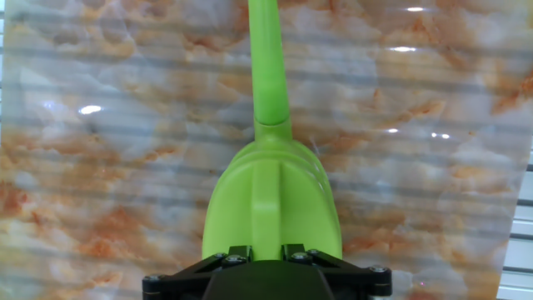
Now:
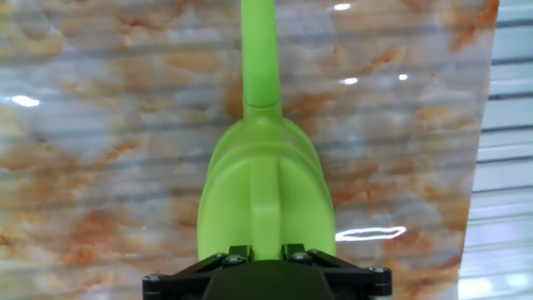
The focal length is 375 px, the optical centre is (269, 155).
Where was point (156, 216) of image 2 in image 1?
[176, 223]
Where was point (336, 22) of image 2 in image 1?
[381, 68]
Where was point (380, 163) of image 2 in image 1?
[407, 215]
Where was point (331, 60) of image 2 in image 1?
[370, 102]
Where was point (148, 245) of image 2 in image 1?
[162, 252]
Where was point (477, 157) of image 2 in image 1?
[511, 229]
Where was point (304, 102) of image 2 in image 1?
[338, 138]
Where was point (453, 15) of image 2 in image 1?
[497, 78]
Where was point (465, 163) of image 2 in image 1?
[498, 233]
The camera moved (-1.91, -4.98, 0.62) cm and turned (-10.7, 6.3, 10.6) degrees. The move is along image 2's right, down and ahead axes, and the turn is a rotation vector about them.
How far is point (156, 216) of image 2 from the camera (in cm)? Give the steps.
In image 1: (176, 223)
Lens distortion: small
Corrected for the turn = (176, 223) rotated by (10.7, -6.3, -10.6) degrees = (141, 173)
Shift in y = 173 - 216 = -43 px
Pixels from centre = 173 - 155 = 18 px
Depth = (focal length · move down - pixels from centre · move ahead) / shift = (375 · (-4.98) - 18 · 0.62) / (-43) = (-1867.5 - 11.16) / (-43) = -1878.66 / (-43) = 43.7 cm
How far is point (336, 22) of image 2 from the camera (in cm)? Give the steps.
In image 1: (381, 68)
Lens distortion: small
Corrected for the turn = (381, 68) rotated by (10.7, -6.3, -10.6) degrees = (318, -23)
Shift in y = -23 - 22 = -45 px
Pixels from centre = -23 - 155 = -178 px
Depth = (focal length · move down - pixels from centre · move ahead) / shift = (375 · (-4.98) - (-178) · 0.62) / (-45) = (-1867.5 - (-110.36)) / (-45) = -1757.14 / (-45) = 39.0 cm
